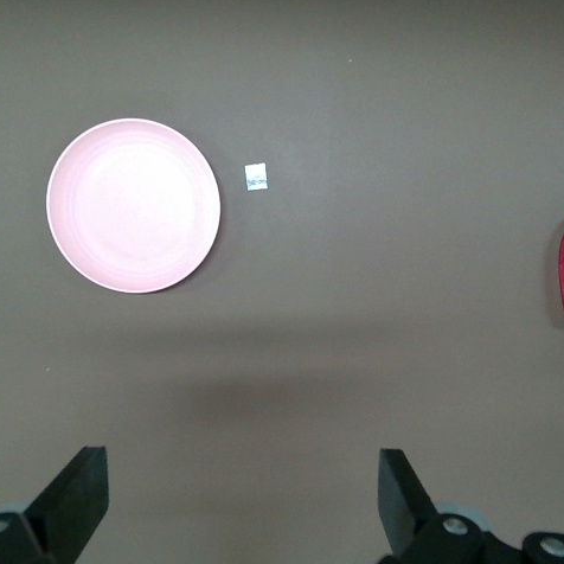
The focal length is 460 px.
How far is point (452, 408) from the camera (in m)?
0.585
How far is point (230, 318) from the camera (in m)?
0.565
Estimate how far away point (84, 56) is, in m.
0.529
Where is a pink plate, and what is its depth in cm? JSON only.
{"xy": [132, 193], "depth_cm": 54.0}
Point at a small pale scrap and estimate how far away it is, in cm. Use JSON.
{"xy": [255, 172], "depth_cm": 54.8}
